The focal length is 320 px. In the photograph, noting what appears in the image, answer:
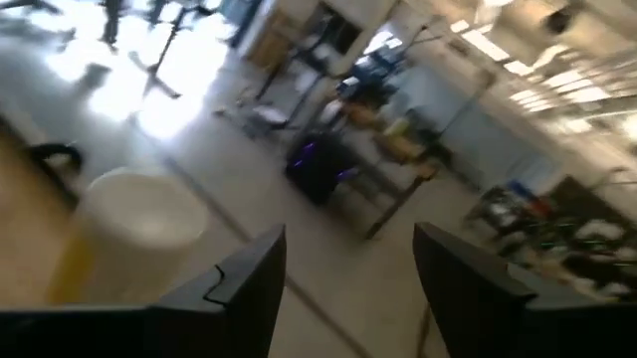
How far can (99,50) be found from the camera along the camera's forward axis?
2.78 meters

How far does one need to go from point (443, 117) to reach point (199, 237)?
3.73m

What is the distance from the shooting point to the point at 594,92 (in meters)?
3.41

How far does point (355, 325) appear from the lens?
6.863ft

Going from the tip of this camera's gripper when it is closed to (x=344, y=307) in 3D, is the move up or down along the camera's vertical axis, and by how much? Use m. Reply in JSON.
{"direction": "down", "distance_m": 0.860}

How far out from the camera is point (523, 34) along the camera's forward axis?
346.5cm

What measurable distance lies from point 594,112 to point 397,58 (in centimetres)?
222.0

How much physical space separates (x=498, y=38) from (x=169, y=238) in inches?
164.89

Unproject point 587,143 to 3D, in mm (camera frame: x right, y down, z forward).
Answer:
(2899, -381, 3504)

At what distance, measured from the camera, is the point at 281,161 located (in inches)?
134.54

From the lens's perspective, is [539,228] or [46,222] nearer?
[46,222]

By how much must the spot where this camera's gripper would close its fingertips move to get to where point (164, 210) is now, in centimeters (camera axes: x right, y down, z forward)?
(-16.5, 1.2, 19.9)

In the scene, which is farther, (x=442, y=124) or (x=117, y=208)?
(x=442, y=124)

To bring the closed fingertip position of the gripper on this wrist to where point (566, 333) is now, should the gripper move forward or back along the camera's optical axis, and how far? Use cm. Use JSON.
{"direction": "back", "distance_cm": 6.2}

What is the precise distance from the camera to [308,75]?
3.52 meters

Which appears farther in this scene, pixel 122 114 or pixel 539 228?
pixel 539 228

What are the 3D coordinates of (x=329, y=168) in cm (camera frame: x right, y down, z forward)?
(4.8, -9.3, 309.4)

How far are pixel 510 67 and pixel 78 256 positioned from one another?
13.778 feet

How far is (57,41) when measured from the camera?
8.452 ft

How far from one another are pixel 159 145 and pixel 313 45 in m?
1.93

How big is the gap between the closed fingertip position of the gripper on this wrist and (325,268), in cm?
238.9

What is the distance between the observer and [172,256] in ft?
0.93

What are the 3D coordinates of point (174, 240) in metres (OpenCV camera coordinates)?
(-0.135, 0.055, 0.286)

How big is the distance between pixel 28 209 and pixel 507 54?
13.777 feet

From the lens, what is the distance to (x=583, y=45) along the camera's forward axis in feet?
10.44

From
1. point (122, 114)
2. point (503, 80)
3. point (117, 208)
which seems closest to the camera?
point (117, 208)

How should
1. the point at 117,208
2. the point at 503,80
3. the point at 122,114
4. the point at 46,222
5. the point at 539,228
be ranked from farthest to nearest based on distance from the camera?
the point at 503,80 → the point at 539,228 → the point at 122,114 → the point at 46,222 → the point at 117,208
